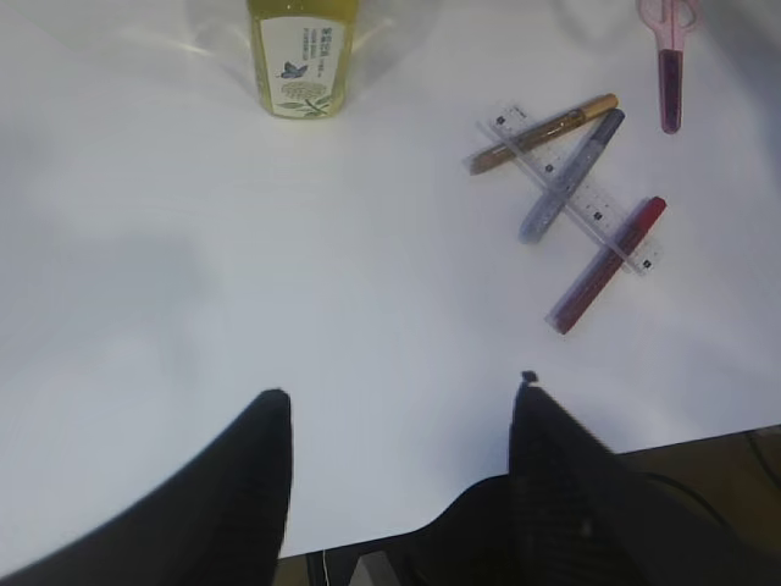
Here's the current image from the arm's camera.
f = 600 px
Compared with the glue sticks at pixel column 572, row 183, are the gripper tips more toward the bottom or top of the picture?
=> Bottom
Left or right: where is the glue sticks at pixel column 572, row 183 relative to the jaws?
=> Right
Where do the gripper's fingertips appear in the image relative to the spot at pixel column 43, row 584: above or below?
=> Above
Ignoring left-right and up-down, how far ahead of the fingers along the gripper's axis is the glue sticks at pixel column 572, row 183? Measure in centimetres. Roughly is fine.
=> 35 cm
